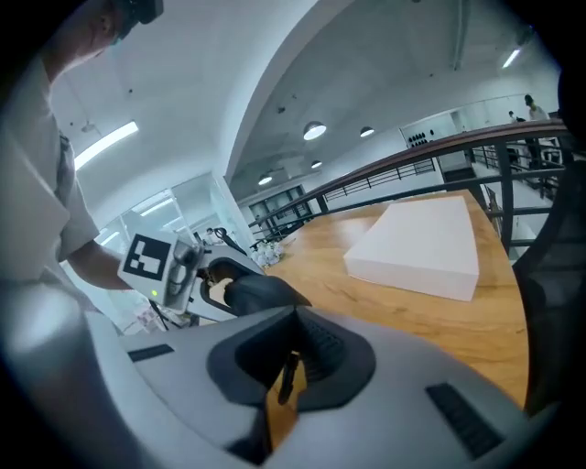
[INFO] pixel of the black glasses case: Black glasses case not found
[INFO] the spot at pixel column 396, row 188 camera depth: 14.3 ft
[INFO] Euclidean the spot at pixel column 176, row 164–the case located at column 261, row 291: 10.2 ft
